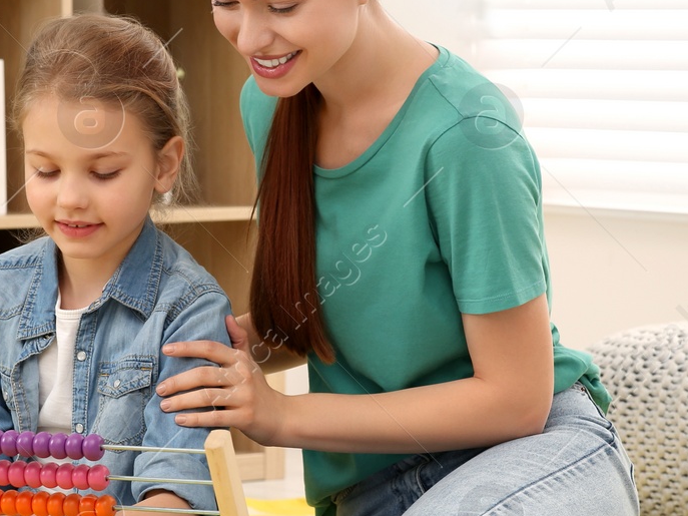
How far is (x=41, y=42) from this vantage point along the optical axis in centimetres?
345

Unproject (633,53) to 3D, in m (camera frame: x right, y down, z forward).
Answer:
(0.56, -0.40, 6.84)

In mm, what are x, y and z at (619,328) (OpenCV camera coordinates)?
(550, 140, 7000)

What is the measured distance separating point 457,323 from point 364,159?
188 mm

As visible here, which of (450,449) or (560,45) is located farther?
(560,45)

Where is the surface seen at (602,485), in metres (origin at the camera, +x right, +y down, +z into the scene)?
(0.26, 0.23, 3.52)

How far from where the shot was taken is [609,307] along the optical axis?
7.04 metres

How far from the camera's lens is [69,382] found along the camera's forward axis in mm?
3479

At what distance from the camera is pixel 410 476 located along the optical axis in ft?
12.0

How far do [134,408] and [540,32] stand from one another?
3877 millimetres

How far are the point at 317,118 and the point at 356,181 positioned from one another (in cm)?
14

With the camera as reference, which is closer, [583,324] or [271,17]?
[271,17]

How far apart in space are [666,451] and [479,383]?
5.54 feet

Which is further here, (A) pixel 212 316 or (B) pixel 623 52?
(B) pixel 623 52

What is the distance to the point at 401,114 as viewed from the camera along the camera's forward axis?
3.49m

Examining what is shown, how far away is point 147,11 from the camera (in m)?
6.65

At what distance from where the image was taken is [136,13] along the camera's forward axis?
264 inches

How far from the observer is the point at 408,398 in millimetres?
3429

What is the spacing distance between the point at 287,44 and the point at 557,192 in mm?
3917

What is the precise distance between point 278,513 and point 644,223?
155cm

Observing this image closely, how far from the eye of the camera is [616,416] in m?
5.16
